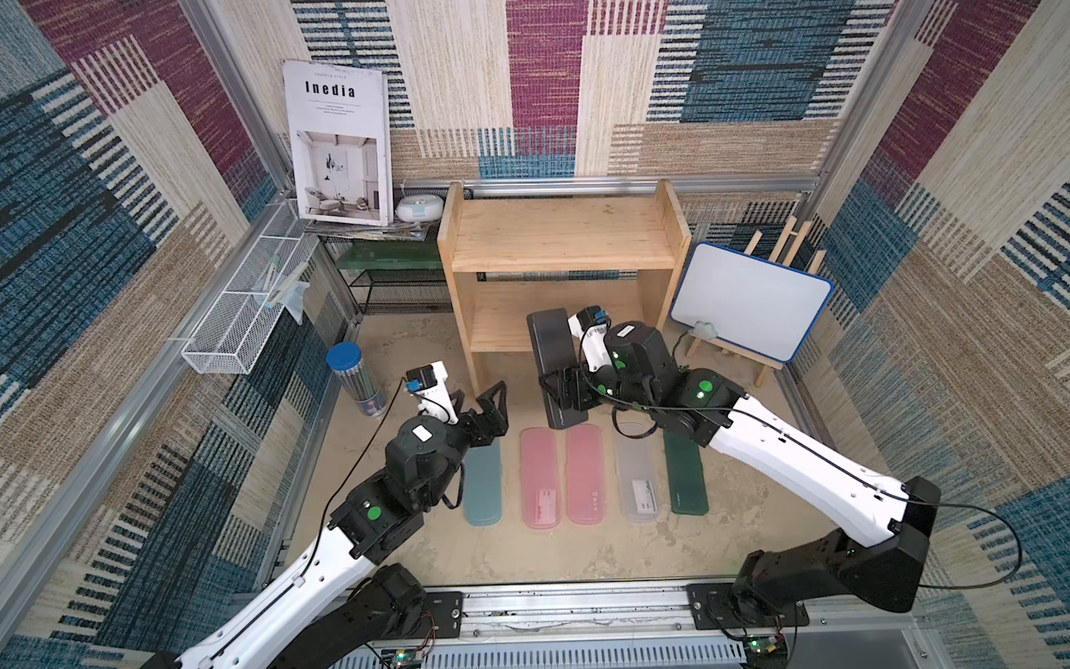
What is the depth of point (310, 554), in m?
0.465
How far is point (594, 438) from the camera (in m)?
0.969
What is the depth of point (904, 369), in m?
0.771
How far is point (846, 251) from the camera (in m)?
0.908
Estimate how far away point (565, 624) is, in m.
0.747
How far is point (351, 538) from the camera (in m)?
0.475
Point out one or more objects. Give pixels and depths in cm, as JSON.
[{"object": "dark green pencil case", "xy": [688, 494], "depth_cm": 86.2}, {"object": "Inedia magazine", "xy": [341, 113], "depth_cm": 77.2}, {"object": "black wire mesh rack", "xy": [375, 291], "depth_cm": 120.0}, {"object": "green tray on rack", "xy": [360, 255], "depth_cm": 101.0}, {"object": "white round device", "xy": [418, 208], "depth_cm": 87.6}, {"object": "wooden easel", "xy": [795, 251], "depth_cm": 90.0}]
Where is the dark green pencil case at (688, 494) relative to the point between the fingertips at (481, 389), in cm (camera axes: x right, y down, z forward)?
40.0, 23.1, 16.4
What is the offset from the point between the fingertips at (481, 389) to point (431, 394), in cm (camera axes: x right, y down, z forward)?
-5.4, -0.3, -10.7
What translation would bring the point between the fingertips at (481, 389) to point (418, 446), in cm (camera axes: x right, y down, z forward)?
-4.3, 4.5, -21.0
